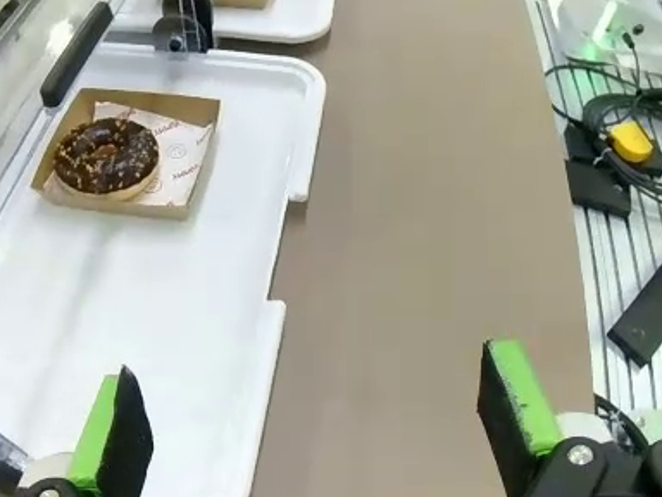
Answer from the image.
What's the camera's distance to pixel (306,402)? 43.6 centimeters
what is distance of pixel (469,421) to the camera 43.6 centimeters
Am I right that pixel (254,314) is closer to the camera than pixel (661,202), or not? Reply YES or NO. YES
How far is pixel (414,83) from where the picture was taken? 64.0 centimeters
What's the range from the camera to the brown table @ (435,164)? 57.7 centimeters
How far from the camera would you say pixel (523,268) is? 51.5 centimeters
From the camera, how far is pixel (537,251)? 52.7 centimeters
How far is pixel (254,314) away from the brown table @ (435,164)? 23.2 centimeters
